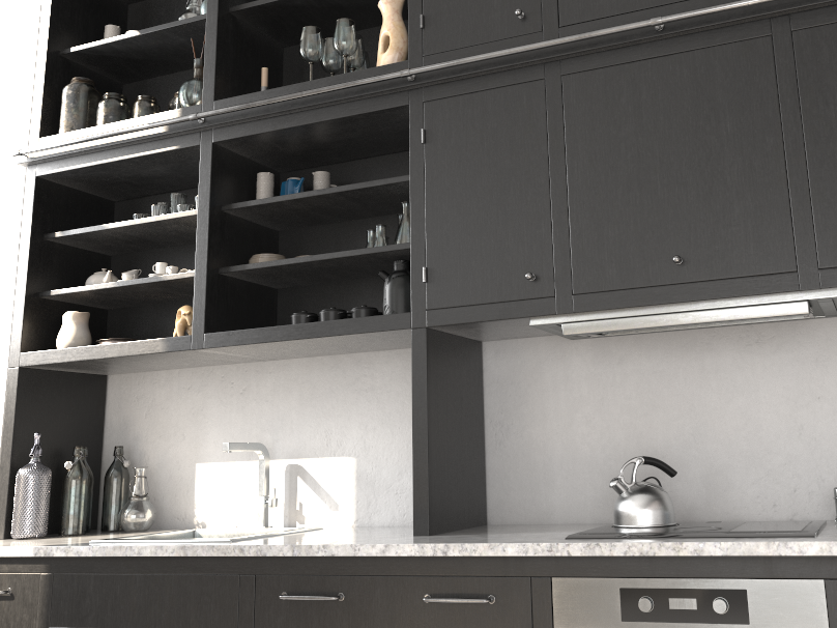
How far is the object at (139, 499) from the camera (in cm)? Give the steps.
Edge pixels: (145, 468), (126, 531)
Physical size ≈ 23.6 cm
Apparent size = √((145 - 126)² + (531 - 468)²) = 66 px
Focal length ≈ 920 px
Distance from the camera = focal length × physical size / apparent size = 920 × 23.6 / 66 = 329.0 cm
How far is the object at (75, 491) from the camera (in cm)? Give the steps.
Edge pixels: (80, 446), (75, 535)
Physical size ≈ 31.2 cm
Apparent size = √((80 - 75)² + (535 - 446)²) = 89 px
Distance from the camera = focal length × physical size / apparent size = 920 × 31.2 / 89 = 322.5 cm
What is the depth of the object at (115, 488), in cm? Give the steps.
Edge pixels: (119, 445), (113, 532)
Physical size ≈ 31.6 cm
Apparent size = √((119 - 113)² + (532 - 445)²) = 87 px
Distance from the camera = focal length × physical size / apparent size = 920 × 31.6 / 87 = 334.2 cm
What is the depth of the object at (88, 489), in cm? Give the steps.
Edge pixels: (86, 447), (89, 530)
Physical size ≈ 30.4 cm
Apparent size = √((89 - 86)² + (530 - 447)²) = 83 px
Distance from the camera = focal length × physical size / apparent size = 920 × 30.4 / 83 = 337.0 cm
